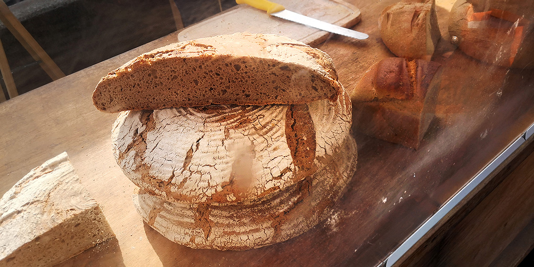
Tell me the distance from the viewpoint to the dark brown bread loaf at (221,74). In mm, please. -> Approximately 554 mm.
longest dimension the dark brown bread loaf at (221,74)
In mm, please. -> Around 270 mm long.
